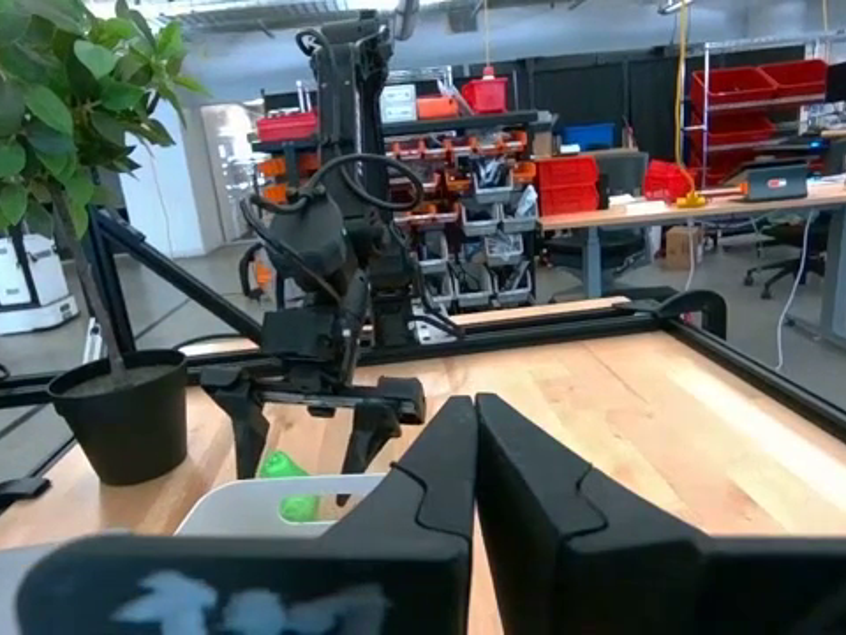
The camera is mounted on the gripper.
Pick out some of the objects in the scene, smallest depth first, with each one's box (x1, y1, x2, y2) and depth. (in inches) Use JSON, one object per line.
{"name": "red storage bin", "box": [460, 67, 508, 115], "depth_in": 74.4}
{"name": "red storage bin", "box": [536, 155, 599, 189], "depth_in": 77.8}
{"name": "red storage bin", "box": [539, 183, 599, 217], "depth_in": 78.5}
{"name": "red storage bin", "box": [643, 161, 691, 205], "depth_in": 79.6}
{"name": "office chair", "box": [545, 148, 649, 277], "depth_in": 91.1}
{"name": "cardboard box", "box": [661, 226, 703, 270], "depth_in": 114.7}
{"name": "red storage bin", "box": [760, 60, 828, 99], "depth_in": 118.3}
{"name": "red storage bin", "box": [689, 67, 776, 111], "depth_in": 120.8}
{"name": "red storage bin", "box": [687, 113, 776, 153], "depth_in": 122.0}
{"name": "blue storage bin", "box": [562, 123, 617, 150], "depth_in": 126.8}

